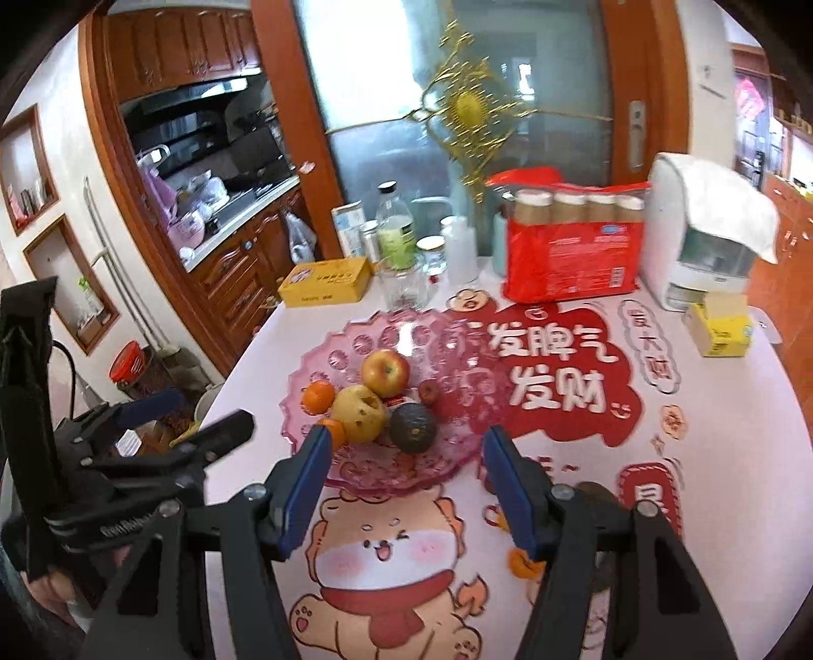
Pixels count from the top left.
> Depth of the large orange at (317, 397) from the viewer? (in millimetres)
I'd estimate 362 mm.
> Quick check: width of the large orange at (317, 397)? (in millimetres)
Close to 45 mm.
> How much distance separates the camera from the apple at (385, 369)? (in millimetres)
Maybe 395 mm.
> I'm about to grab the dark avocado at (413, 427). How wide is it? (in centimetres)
Something like 5.1 cm.
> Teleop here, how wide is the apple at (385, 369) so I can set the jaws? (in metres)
Around 0.063 m, I'd say.
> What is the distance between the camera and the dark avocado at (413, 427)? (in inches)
Roughly 12.4 in.
